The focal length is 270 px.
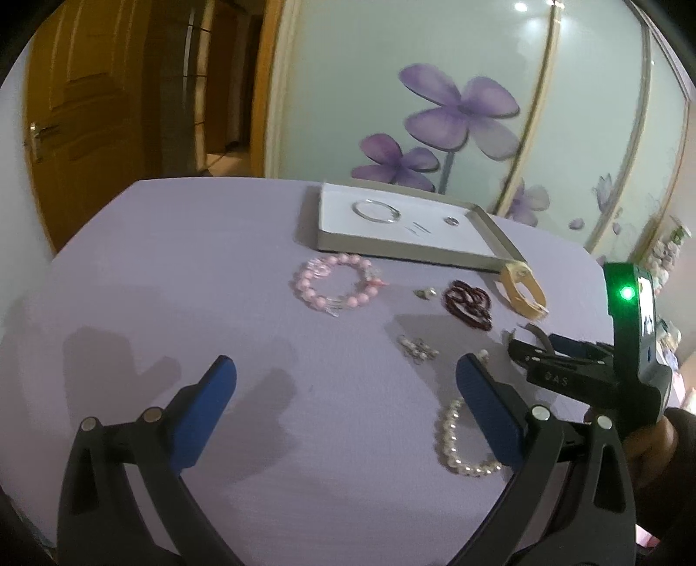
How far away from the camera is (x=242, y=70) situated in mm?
2319

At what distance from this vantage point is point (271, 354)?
7.56 inches

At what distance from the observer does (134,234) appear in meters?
0.270

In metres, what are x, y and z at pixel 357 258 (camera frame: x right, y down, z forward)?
(0.011, -0.027, 0.284)

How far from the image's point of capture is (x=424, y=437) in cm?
15.9

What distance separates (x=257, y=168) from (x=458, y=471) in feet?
2.690

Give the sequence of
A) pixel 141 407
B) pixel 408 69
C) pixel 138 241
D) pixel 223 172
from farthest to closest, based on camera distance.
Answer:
pixel 223 172 > pixel 408 69 > pixel 138 241 > pixel 141 407

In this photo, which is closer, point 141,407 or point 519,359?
point 141,407

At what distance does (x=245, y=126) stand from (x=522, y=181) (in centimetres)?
347.2

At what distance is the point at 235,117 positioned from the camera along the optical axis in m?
2.745

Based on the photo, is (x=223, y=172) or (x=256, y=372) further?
(x=223, y=172)

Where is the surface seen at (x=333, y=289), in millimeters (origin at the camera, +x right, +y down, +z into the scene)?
(-13, 5, 256)

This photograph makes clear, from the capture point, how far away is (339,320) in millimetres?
230

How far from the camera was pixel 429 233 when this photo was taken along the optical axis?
377 mm

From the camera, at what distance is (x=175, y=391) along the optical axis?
5.93 inches

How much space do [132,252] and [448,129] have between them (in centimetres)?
83.4

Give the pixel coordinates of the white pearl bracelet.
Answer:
(457, 448)

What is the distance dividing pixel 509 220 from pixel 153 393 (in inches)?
26.46
